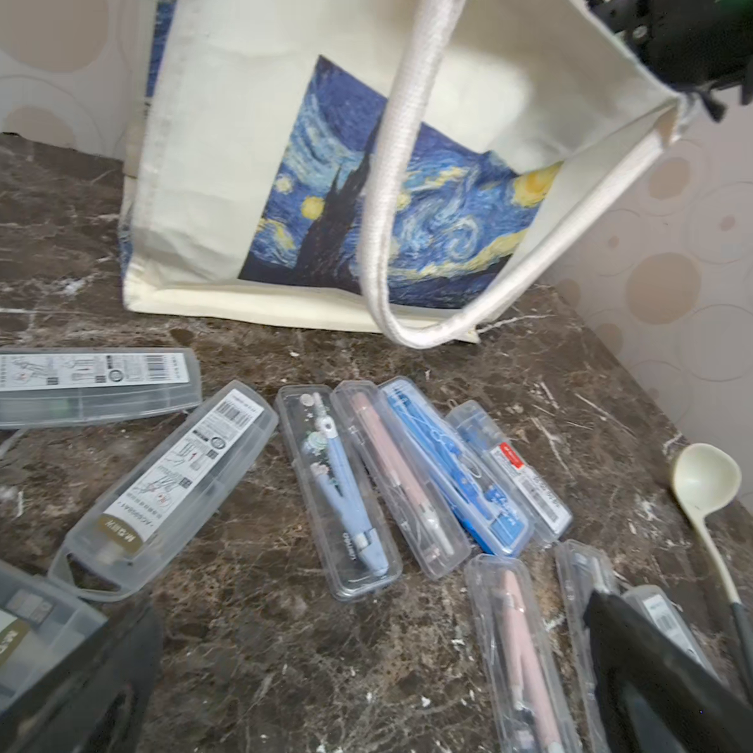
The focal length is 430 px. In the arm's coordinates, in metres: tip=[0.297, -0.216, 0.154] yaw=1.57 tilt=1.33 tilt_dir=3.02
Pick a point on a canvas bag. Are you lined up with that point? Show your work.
Canvas bag: at (294, 209)
Where the gripper would land if lowered straight down: (225, 741)
Offset right in the image: about -0.041 m, after correcting for the viewing angle (in raw pixels, the point is right of the landing spot)
Offset up in the image: about 0.219 m
Image right, in the arm's axes = (cos(yaw), sin(yaw)) = (cos(1.57), sin(1.57)) = (0.001, 1.000)
Image up, in the arm's axes = (-sin(yaw), cos(yaw)) = (-1.000, 0.001)
Move = offset right * image right + offset up * image up = -0.041 * (0.001, 1.000) + 0.219 * (-1.000, 0.001) = (-0.219, -0.041) m
Goal = tip + move = (0.297, -0.216) + (-0.219, -0.041) = (0.078, -0.257) m
Length of the move = sqrt((-0.219)^2 + (-0.041)^2) = 0.223 m
Lined up (within 0.02 m)? 0.223 >= 0.02, so no
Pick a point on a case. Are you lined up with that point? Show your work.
Case: at (151, 513)
Where the gripper would land if lowered straight down: (225, 741)
Offset right in the image: about -0.061 m
Offset up in the image: about 0.078 m
Image right, in the arm's axes = (cos(yaw), sin(yaw)) = (cos(1.57), sin(1.57)) = (0.001, 1.000)
Image up, in the arm's axes = (-sin(yaw), cos(yaw)) = (-1.000, 0.001)
Move = offset right * image right + offset up * image up = -0.061 * (0.001, 1.000) + 0.078 * (-1.000, 0.001) = (-0.078, -0.061) m
Goal = tip + move = (0.297, -0.216) + (-0.078, -0.061) = (0.219, -0.277) m
Length of the move = sqrt((-0.078)^2 + (-0.061)^2) = 0.099 m
Lined up (within 0.02 m)? 0.099 >= 0.02, so no
